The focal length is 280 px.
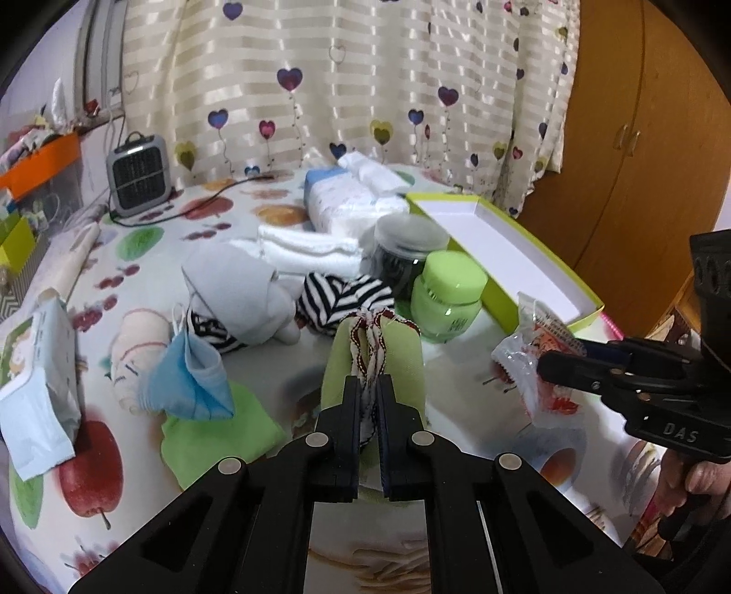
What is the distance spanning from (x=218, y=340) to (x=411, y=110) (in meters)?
0.710

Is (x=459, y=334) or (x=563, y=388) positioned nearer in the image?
(x=563, y=388)

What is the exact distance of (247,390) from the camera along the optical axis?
0.548ft

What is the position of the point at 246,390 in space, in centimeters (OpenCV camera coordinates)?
(-7.7, 5.2, 16.7)

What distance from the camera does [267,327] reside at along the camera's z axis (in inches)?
7.22

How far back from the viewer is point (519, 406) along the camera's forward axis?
19.4cm

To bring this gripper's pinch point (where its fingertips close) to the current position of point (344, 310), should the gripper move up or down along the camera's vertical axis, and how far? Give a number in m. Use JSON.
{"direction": "up", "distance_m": 0.034}

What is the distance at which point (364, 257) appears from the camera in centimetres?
26.9

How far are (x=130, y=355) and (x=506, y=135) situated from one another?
3.729 ft

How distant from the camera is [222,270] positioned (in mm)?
170

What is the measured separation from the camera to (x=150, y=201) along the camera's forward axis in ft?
1.200

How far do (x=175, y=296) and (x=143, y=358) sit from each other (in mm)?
118

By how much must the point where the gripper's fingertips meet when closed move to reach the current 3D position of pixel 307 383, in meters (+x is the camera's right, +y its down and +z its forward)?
(-0.041, 0.017, 0.063)

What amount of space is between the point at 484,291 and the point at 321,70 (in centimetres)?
61.3

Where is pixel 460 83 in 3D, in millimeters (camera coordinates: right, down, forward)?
(285, -675, 600)

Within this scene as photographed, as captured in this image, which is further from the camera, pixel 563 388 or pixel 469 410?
pixel 469 410

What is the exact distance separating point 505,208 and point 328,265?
3.263 ft

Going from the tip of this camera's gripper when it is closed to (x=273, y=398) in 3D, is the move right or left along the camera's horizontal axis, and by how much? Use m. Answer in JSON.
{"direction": "left", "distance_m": 0.063}

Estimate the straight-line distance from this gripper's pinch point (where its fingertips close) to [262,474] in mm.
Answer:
71

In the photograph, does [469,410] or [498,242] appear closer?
[469,410]

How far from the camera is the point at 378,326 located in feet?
0.510

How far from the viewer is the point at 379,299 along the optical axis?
225 millimetres

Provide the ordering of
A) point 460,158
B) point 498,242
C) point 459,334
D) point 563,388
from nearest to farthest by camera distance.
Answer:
point 563,388, point 459,334, point 498,242, point 460,158

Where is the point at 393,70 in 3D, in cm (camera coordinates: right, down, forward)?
(7.2, -60.4, 51.5)

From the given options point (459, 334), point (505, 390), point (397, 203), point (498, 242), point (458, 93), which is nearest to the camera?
point (505, 390)

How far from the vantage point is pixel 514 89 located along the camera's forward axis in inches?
24.91

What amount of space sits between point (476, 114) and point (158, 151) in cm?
87.0
